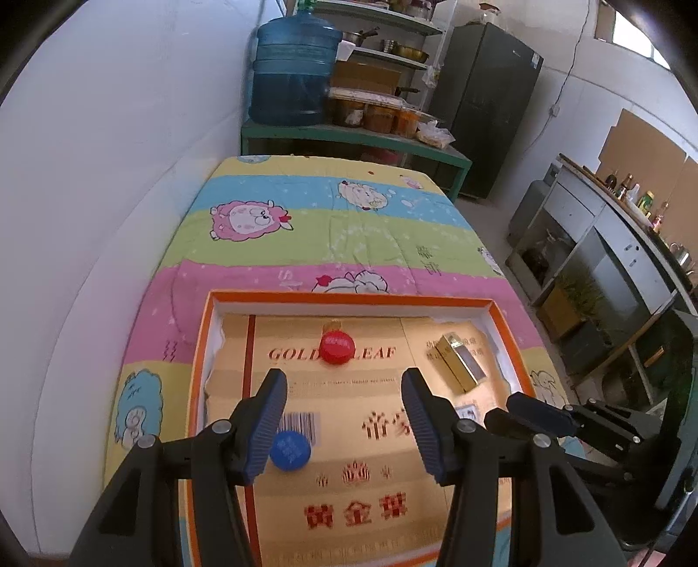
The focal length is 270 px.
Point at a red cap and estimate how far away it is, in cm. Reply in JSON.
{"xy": [336, 347], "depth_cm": 22.8}
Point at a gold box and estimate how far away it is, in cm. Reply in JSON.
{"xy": [460, 362], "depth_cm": 23.3}
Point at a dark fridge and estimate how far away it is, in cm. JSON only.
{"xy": [493, 105], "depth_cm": 128.8}
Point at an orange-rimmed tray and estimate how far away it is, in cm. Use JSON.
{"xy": [349, 299], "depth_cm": 24.9}
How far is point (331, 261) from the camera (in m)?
0.317
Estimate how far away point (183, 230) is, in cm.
31.4
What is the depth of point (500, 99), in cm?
123.8
